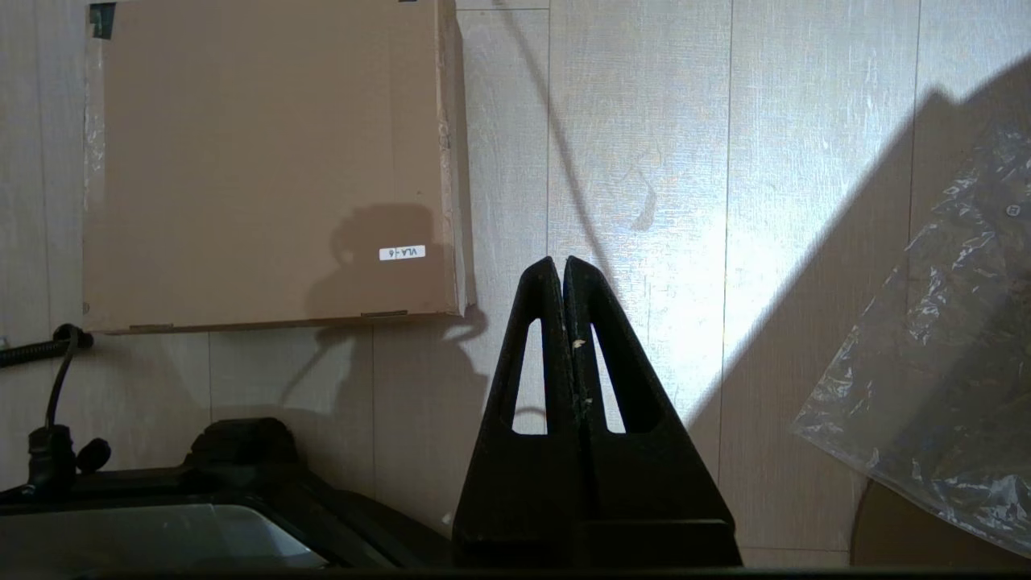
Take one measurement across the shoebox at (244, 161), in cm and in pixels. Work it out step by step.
Physical size: about 34.0 cm
Endpoints: (103, 167), (457, 154)
Size in pixels = sqrt((457 - 103)^2 + (167 - 154)^2) = 354 px
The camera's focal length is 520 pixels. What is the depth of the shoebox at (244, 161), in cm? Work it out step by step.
Distance = focal length * physical size / size in pixels = 520 * 34.0 / 354 = 49.9 cm
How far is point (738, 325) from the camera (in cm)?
64.9
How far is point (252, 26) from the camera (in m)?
0.505
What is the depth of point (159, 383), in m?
0.657
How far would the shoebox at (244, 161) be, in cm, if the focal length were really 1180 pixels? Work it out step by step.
Distance = focal length * physical size / size in pixels = 1180 * 34.0 / 354 = 113.3 cm
